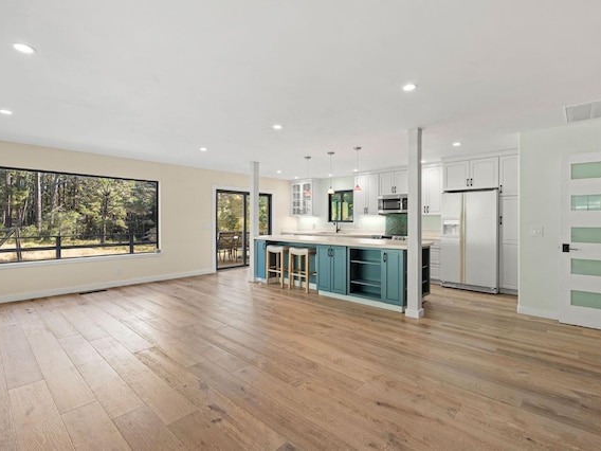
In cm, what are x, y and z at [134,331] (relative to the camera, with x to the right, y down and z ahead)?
(-193, 124, 359)

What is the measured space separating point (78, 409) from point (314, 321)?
2.44 metres

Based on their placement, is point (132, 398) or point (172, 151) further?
point (172, 151)

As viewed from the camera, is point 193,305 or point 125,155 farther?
point 125,155

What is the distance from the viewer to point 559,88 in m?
2.71

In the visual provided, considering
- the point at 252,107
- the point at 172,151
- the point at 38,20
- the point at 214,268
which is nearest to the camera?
the point at 38,20

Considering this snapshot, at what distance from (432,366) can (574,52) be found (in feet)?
8.88

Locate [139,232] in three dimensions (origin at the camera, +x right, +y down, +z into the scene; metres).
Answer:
(-3.42, 0.14, 6.55)

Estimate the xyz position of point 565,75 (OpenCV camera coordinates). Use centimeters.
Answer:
(226, -127, 247)

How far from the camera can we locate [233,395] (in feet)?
7.44

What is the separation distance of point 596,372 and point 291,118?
3.89 metres

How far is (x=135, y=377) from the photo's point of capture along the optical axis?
2.55 metres

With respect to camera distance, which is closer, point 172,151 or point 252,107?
point 252,107

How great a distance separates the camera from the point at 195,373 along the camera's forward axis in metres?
2.60

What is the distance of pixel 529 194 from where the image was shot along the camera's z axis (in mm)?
4043

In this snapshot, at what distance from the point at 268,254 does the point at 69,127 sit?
3.65 metres

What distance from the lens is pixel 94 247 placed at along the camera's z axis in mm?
5977

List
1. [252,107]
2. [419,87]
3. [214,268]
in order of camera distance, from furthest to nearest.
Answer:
[214,268]
[252,107]
[419,87]

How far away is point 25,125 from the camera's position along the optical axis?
13.6ft

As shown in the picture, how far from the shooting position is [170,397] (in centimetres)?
225

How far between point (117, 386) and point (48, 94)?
2.90 m

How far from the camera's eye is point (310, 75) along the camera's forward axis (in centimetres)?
261

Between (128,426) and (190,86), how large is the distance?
2741 mm
